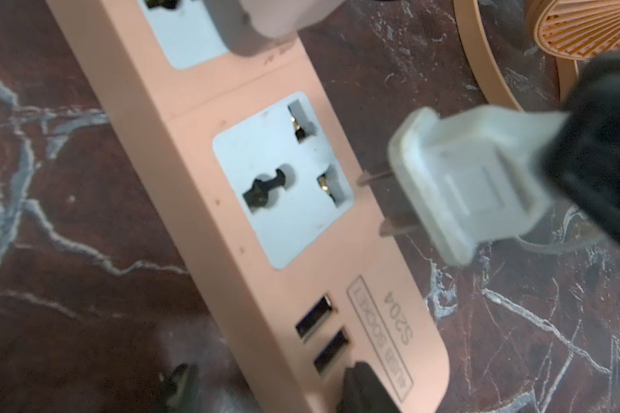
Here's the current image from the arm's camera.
Moving the white plug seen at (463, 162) over to the power strip requires a horizontal shift in the frame to the left.
Gripper direction (vertical, image) to get away from the white plug: down.
